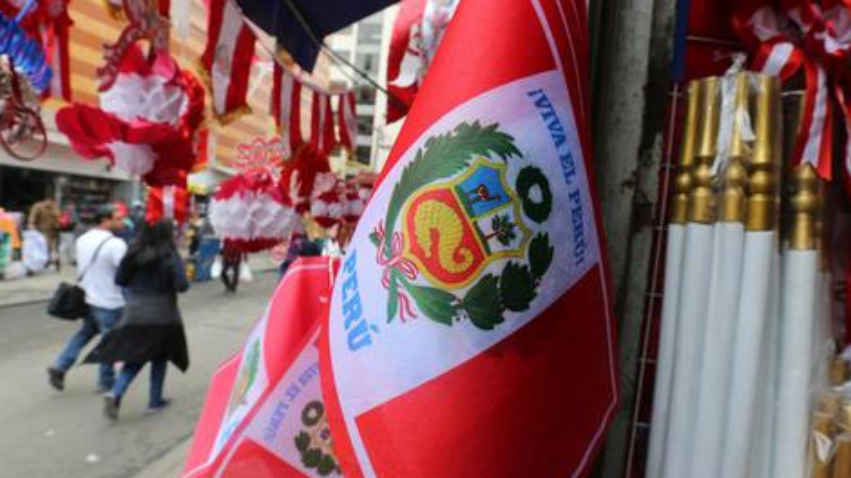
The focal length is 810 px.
How wide does the decorative rosette at (142, 120) measure?
Options: 0.28 m | 0.50 m
0.28 m
What's the camera depth reading for the decorative rosette at (142, 120)?
Options: 1.60 m | 0.22 m | 0.83 m | 0.43 m
1.60 m
